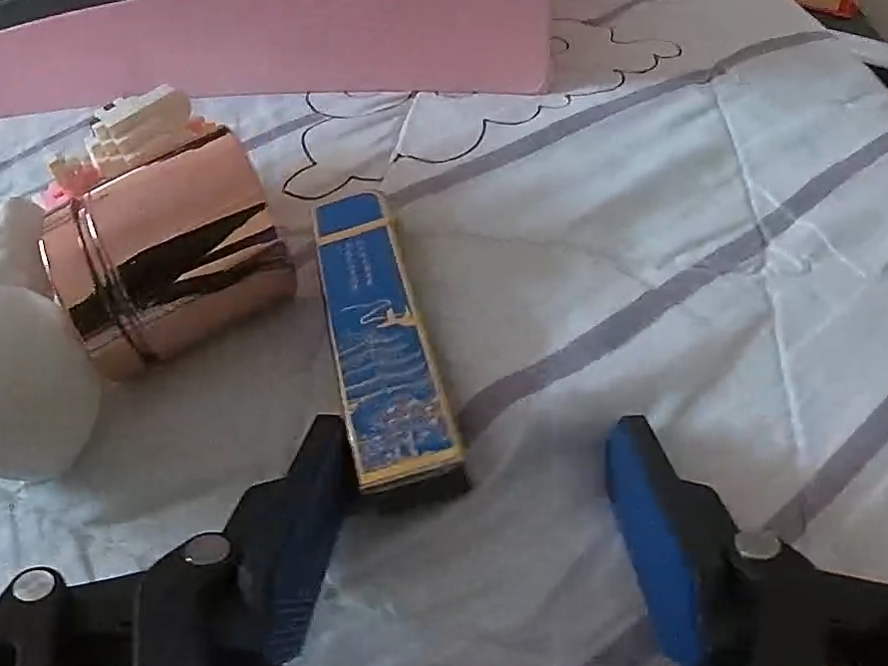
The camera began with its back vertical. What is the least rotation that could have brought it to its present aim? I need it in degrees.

53

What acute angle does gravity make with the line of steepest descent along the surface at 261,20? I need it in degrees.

2

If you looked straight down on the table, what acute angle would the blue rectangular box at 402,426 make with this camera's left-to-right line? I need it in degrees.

75

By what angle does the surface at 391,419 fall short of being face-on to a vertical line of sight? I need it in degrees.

2

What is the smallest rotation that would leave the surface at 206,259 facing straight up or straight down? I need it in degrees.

60

